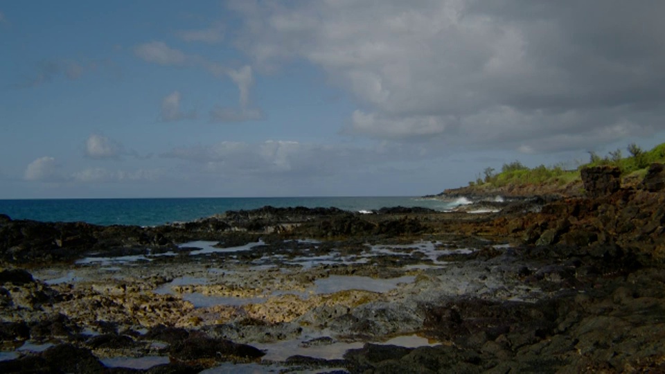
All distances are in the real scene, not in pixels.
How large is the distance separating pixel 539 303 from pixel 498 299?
1275 millimetres

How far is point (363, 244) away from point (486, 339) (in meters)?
17.4

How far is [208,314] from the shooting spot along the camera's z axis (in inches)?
439

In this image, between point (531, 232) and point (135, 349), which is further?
point (531, 232)

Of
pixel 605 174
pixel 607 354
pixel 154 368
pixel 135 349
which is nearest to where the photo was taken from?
pixel 607 354

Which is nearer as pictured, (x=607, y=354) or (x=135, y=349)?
(x=607, y=354)

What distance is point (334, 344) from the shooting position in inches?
358

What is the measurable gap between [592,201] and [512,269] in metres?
14.9

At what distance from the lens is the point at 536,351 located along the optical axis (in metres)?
7.42

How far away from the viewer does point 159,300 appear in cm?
1234

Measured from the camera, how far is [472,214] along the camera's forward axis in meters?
40.8

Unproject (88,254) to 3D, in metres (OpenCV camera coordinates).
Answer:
(-11.40, 3.15, 23.95)

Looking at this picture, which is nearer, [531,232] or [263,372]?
[263,372]

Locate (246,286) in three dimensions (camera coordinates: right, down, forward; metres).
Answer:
(-2.42, 2.79, 14.41)

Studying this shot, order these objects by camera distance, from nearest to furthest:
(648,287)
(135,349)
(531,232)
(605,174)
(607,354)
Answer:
(607,354) → (135,349) → (648,287) → (531,232) → (605,174)

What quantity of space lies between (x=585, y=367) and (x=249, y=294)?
9.04 meters

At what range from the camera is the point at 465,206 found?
5872 centimetres

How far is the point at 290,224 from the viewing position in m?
36.8

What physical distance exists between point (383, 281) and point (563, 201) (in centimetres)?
1967

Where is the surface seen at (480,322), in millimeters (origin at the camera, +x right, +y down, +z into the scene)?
(2795, 2559, 9695)

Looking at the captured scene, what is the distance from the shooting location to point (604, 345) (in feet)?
23.3

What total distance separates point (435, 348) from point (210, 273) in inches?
444

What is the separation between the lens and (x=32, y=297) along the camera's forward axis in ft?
40.0
